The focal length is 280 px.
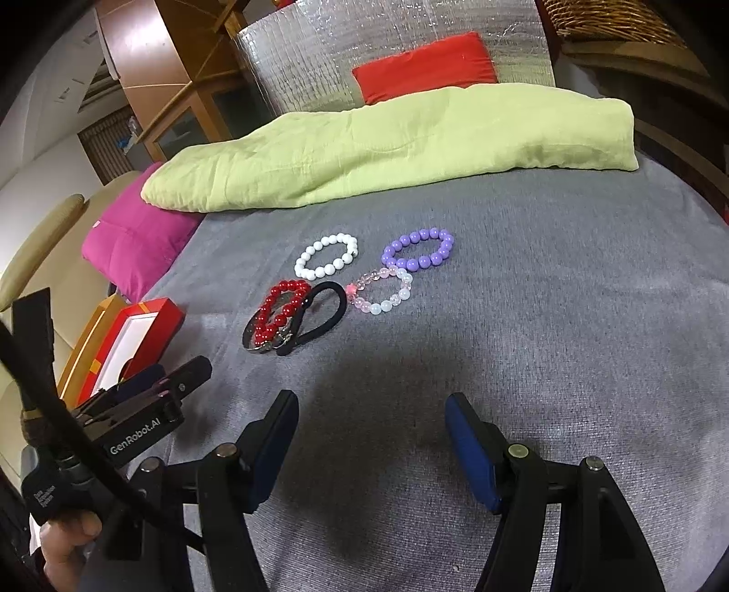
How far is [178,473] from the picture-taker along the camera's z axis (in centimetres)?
6.3

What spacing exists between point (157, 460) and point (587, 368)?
0.642 ft

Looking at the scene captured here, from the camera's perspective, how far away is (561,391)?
4.58 inches

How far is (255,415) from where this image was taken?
0.560 feet

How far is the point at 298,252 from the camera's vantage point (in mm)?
293

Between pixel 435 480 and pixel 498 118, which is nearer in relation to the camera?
pixel 435 480

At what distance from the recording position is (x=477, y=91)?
11.29 inches

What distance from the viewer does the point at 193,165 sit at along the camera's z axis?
1.255ft

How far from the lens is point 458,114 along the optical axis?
0.298m

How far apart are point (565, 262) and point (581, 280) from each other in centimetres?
2.1

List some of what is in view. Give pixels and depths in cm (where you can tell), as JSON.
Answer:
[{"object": "red tray", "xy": [159, 325], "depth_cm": 26.2}, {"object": "black band", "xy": [314, 316]}]

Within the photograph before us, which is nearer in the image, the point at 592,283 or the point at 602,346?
the point at 602,346

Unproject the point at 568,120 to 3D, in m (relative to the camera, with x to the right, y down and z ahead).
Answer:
(0.244, -0.246, 0.210)

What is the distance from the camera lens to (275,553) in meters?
0.105

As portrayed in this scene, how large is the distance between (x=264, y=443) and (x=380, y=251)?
196 mm

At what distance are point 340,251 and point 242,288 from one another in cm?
12.2

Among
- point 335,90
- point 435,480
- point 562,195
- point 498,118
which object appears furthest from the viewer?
point 335,90

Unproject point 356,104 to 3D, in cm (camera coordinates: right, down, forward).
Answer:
(-4.2, -71.8, 72.7)
